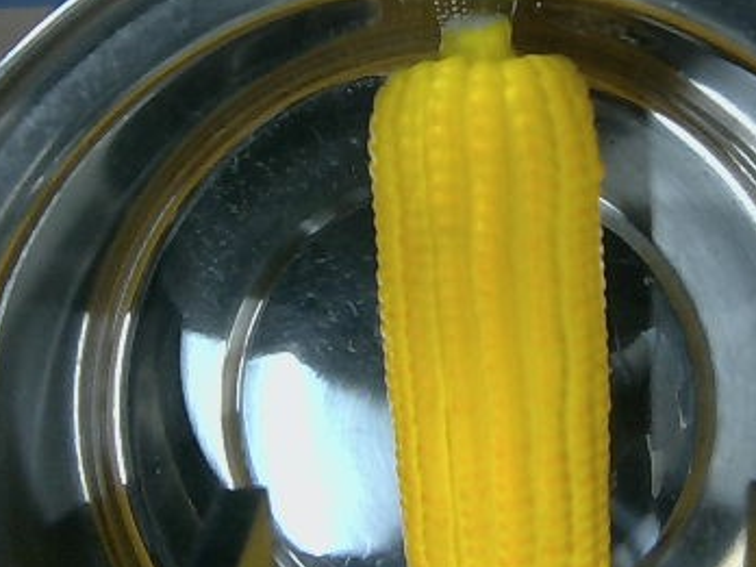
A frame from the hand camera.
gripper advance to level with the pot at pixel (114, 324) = 102 mm
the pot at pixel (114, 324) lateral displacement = left by 95 mm
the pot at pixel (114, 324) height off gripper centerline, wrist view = up by 5 mm
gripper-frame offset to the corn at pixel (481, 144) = left by 2 mm, up by 56 mm and forward by 63 mm
